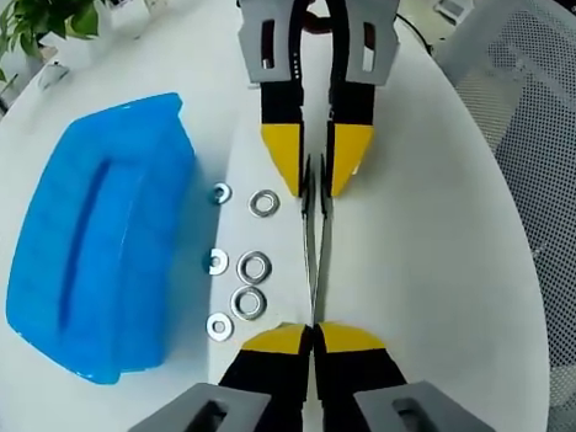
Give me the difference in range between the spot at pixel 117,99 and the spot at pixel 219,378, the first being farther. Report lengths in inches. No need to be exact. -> 5 inches
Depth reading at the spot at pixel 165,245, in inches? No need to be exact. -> 6 inches
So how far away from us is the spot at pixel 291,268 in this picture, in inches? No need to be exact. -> 6 inches
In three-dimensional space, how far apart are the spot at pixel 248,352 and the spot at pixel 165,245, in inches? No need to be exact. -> 4 inches
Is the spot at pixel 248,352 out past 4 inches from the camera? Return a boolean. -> false
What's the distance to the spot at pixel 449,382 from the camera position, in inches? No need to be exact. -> 4 inches
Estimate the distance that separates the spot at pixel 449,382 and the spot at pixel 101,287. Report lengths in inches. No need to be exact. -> 9 inches
